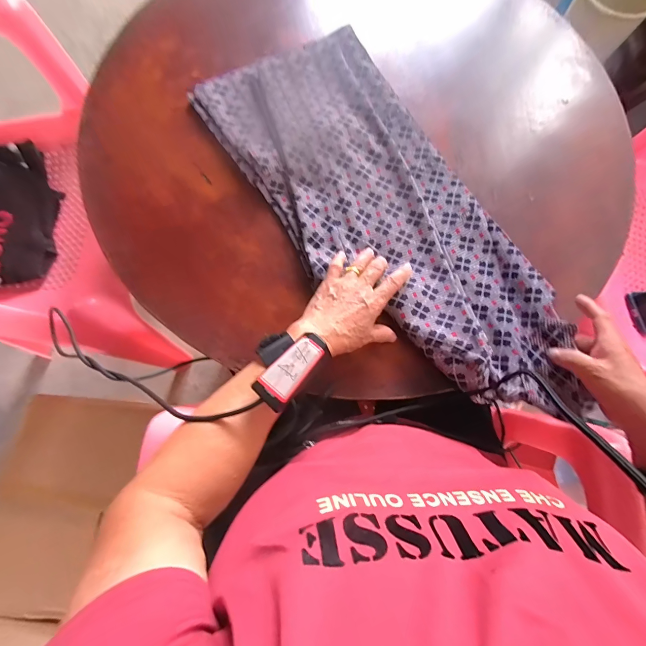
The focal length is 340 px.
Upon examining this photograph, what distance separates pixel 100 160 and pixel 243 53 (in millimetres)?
284

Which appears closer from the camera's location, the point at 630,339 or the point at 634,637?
the point at 634,637

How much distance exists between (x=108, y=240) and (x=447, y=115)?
51.4 cm

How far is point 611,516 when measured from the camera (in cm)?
35.8

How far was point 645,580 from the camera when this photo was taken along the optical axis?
0.606ft

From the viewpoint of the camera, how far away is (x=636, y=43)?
107.8 cm

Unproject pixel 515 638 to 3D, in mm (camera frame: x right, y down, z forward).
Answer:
(77, 126, 138)

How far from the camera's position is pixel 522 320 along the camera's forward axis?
42.8cm

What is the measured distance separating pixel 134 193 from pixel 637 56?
1.427m

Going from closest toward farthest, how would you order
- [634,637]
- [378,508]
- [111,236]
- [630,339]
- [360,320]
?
[634,637]
[378,508]
[360,320]
[111,236]
[630,339]

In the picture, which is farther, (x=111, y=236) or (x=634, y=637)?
(x=111, y=236)

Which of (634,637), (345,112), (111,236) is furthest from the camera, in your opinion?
(345,112)

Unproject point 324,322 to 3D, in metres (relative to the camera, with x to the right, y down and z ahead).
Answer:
(0.001, -0.001, 0.363)

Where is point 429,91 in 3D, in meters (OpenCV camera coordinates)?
(0.165, -0.356, 0.531)

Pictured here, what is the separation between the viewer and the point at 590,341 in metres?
0.398

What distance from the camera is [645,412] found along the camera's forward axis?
1.075 ft

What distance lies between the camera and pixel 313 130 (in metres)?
0.473

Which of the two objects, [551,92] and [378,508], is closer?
[378,508]

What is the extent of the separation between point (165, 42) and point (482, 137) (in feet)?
1.654

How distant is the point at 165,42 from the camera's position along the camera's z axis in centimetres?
52.7

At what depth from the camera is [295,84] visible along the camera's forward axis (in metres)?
0.505

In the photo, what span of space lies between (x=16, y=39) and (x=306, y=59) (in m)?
0.457

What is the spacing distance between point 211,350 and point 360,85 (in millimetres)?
434
